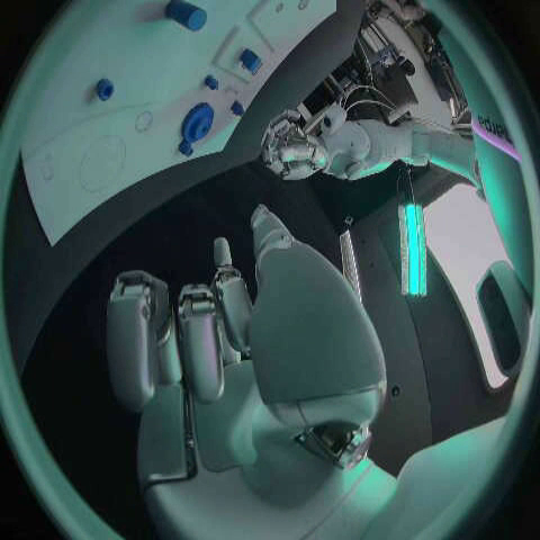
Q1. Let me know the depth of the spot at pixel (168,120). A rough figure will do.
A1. 0.14m.

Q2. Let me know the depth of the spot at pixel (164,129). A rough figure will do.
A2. 0.15m.

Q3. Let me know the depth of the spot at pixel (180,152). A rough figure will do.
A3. 0.22m.

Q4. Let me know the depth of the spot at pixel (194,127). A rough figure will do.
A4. 0.18m.

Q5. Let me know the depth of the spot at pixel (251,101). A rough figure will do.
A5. 0.26m.

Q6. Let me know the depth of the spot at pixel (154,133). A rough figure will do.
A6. 0.14m.

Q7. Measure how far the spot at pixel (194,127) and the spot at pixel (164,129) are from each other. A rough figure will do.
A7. 0.05m.

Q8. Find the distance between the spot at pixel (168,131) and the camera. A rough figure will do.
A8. 0.16m.

